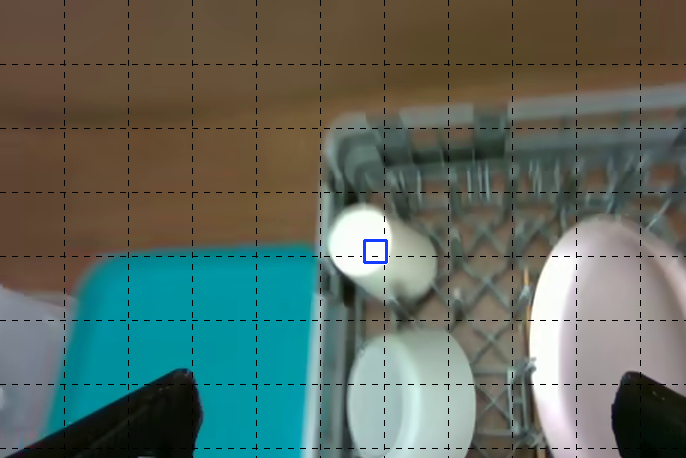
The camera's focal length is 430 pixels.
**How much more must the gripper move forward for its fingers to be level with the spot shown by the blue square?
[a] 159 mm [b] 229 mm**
b

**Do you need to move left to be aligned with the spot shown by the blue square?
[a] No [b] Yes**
b

